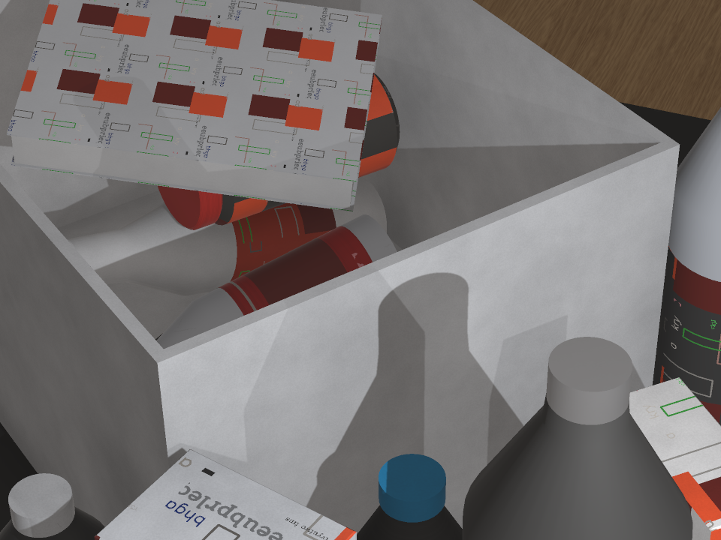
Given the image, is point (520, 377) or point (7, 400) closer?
point (520, 377)

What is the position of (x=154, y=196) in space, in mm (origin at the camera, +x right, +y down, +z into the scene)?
(-144, -51, 1255)

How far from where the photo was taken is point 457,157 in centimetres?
109.6

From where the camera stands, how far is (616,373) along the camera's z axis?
639 millimetres

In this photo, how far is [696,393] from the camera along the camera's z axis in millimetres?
987

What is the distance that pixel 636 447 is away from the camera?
25.86 inches

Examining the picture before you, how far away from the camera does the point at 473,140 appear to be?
1.07m

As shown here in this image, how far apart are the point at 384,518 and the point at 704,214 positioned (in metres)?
0.24

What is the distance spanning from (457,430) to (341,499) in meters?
0.07

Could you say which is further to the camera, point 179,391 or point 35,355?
point 35,355

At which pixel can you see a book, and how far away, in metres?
[202,97], 1.012 metres

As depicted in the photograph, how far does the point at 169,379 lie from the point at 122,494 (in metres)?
0.13

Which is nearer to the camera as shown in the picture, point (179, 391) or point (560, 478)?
point (560, 478)

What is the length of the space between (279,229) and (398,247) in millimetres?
124

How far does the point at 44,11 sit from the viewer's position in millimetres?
1131

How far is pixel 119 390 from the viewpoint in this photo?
84.8 cm

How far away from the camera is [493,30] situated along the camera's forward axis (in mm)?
1010

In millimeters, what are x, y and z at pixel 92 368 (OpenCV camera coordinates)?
(-130, 48, 873)
